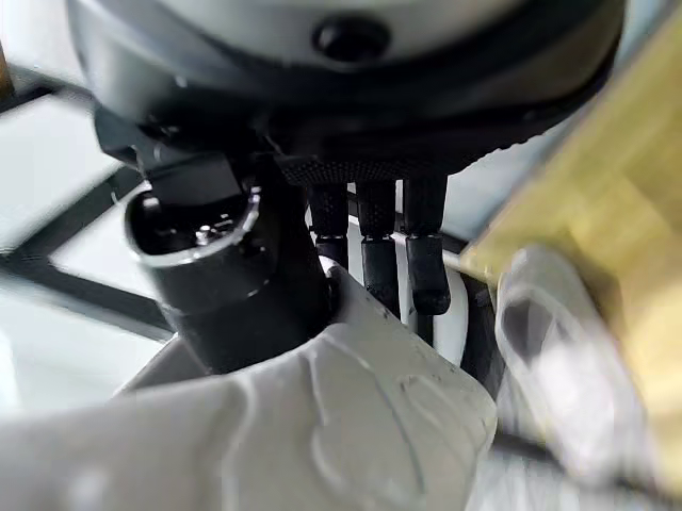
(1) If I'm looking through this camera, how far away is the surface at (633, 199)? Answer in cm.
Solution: 34 cm.
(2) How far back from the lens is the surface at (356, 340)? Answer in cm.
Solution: 8 cm.
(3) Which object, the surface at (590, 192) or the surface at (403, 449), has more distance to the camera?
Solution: The surface at (590, 192).
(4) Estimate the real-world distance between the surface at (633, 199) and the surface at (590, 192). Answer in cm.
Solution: 4 cm.
